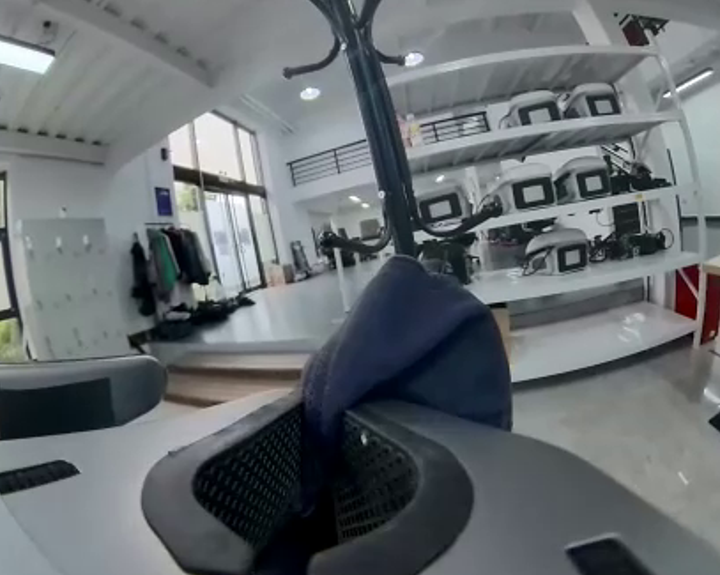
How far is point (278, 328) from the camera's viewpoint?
265.9cm

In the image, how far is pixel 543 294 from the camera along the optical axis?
1.268 metres

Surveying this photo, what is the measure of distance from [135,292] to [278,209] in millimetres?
3801

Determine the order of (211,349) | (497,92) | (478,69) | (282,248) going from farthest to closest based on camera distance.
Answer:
(282,248) → (211,349) → (497,92) → (478,69)

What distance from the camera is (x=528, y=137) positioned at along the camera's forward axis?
1.176 m

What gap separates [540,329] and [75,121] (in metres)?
4.532

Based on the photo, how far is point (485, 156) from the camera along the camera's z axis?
5.128ft

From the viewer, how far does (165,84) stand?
1.580 meters

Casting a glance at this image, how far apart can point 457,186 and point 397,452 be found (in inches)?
61.40

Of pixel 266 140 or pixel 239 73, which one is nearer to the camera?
pixel 239 73

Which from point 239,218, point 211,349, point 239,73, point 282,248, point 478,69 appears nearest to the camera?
point 478,69

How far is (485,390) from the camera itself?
0.104 m

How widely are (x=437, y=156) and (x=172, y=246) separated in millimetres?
3220

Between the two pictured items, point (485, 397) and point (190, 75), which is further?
point (190, 75)

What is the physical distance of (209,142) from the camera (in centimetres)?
422.7

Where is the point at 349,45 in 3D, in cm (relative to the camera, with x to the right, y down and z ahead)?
(-0.1, -35.9, 30.9)

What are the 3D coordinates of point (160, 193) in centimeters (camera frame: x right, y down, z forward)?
(-280.6, -130.7, 297.3)

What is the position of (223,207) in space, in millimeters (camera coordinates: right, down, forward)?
(-2687, -1575, 4699)

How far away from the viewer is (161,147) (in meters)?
2.955

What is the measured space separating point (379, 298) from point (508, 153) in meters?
1.941

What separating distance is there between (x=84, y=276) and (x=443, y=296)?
3.076 meters

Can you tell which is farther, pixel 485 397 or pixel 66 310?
pixel 66 310

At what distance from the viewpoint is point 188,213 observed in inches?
148.67
